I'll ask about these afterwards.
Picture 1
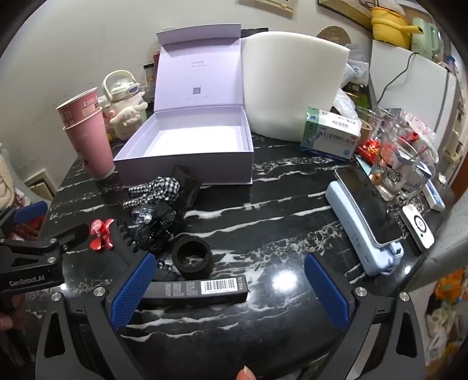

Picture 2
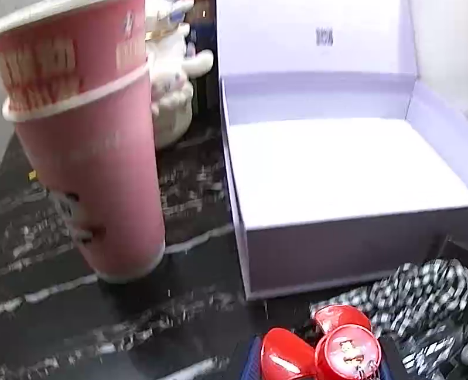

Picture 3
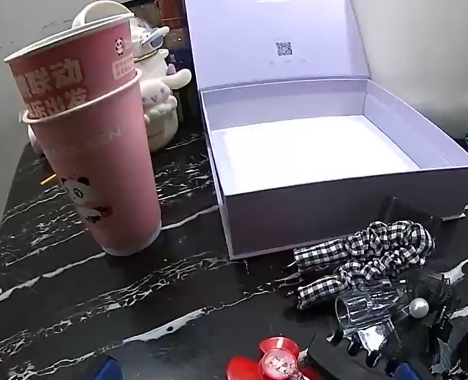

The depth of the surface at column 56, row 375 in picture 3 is 17.4 cm.
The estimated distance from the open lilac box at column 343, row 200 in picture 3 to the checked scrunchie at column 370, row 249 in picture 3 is 4.6 cm.
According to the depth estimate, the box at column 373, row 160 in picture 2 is 32.6 cm from the camera.
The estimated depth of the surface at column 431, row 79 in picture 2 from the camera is 35.5 cm.
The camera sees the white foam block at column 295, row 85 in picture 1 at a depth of 28.9 cm.
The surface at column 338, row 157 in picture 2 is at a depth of 33.0 cm.
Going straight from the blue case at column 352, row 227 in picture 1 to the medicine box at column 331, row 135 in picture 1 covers 20.1 cm.
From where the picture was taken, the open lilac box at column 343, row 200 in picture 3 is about 22.8 cm away.
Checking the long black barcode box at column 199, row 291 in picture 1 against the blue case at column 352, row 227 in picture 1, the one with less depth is the long black barcode box.
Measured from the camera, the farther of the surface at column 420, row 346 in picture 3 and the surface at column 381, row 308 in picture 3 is the surface at column 381, row 308 in picture 3.
